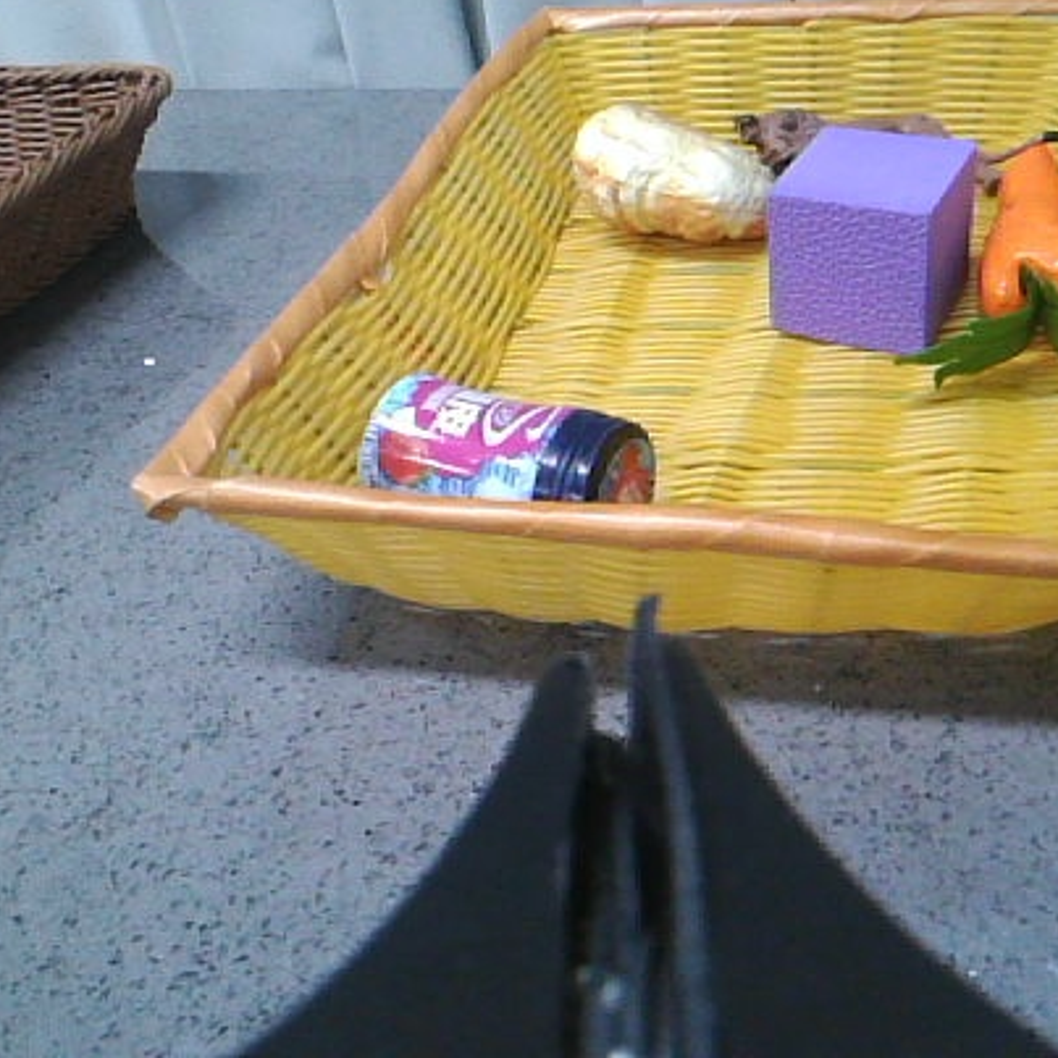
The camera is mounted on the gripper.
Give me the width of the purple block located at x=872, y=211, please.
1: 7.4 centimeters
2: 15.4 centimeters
1
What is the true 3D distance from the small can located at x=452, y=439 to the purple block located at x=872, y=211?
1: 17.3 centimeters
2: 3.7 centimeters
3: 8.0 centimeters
1
